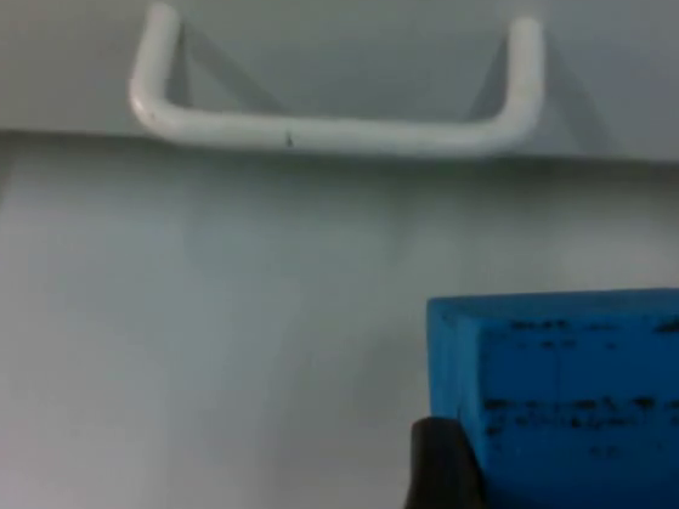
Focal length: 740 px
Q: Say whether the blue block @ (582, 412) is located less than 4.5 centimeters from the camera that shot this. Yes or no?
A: no
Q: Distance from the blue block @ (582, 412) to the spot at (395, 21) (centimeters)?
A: 7.8 centimeters
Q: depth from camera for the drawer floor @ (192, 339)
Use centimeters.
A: 22.9 centimeters
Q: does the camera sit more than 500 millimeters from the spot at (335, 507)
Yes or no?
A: no
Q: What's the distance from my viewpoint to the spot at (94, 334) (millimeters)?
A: 232 millimeters
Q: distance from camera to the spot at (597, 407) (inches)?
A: 3.8 inches
